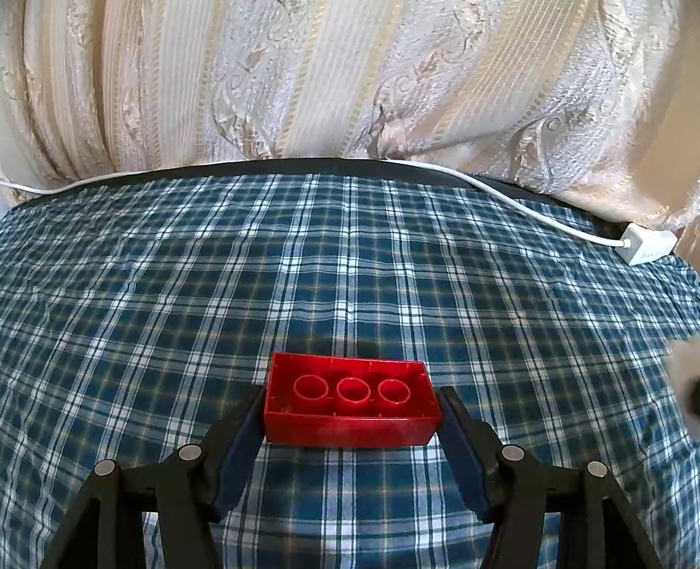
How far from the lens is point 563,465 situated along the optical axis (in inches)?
4.47

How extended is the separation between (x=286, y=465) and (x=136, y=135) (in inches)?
15.65

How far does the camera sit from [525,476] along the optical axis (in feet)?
0.19

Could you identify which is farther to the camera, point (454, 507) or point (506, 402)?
point (506, 402)

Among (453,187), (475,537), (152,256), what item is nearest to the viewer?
(475,537)

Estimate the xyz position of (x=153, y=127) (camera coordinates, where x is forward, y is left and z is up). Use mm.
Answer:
(283, 230, 191)

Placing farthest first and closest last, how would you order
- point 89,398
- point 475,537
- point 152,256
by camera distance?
point 152,256 > point 89,398 > point 475,537

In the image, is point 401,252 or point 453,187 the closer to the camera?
point 401,252

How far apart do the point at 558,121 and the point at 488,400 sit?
0.27 m

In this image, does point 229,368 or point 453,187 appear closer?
point 229,368

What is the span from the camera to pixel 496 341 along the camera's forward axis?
172 mm

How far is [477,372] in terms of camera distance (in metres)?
0.15

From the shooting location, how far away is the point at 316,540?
0.09 m

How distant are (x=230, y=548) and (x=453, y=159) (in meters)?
0.38

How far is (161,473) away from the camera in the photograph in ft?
0.19

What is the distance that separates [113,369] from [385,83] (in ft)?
1.05

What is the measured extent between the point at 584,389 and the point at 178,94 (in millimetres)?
439

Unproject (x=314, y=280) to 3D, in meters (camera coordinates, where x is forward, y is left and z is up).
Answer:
(0.196, 0.022, 0.003)

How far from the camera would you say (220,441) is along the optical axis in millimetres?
74

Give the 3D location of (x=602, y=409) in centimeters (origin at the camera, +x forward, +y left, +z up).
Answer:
(13.7, -15.9, -7.4)

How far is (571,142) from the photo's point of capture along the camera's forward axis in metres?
0.23

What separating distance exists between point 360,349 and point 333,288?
47 mm

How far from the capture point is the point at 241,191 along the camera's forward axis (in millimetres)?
277
